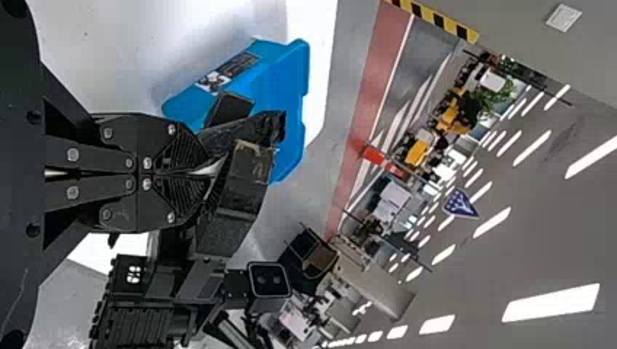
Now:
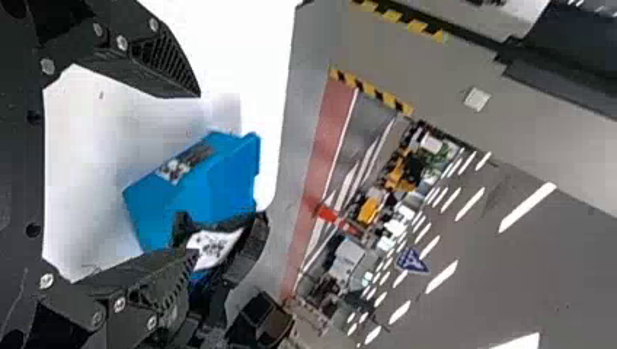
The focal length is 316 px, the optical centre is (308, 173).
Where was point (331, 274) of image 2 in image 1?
[374, 215]
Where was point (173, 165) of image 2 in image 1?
[213, 76]
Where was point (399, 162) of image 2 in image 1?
[453, 102]
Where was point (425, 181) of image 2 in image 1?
[481, 123]
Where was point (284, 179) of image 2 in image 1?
[330, 118]
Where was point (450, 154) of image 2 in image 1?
[513, 93]
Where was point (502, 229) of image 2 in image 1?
[570, 174]
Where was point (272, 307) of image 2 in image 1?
[318, 243]
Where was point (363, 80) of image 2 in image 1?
[420, 4]
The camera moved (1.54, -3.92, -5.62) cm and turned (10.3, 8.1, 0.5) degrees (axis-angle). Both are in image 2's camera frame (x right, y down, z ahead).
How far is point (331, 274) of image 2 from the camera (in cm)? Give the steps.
In image 1: (374, 215)
Lens distortion: small
Corrected for the turn = (374, 215) rotated by (-10.3, -8.1, -0.5) degrees = (331, 273)
Parallax in y = 273 - 274 = -1 px, too small to triangulate
Depth by eye ≈ 789.6 cm
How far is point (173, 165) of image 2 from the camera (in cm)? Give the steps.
In image 1: (213, 76)
Lens distortion: small
Corrected for the turn = (213, 76) rotated by (-10.3, -8.1, -0.5) degrees = (166, 133)
Parallax in y = 133 - 165 = -32 px
Pixels from centre = 133 - 173 = -40 px
Depth = (focal length * move down - pixels from centre * move ahead) / parallax = (316 * (-3.92) - (-40) * (-5.62)) / (-32) = (-1238.72 - 224.8) / (-32) = -1463.52 / (-32) = 45.7 cm
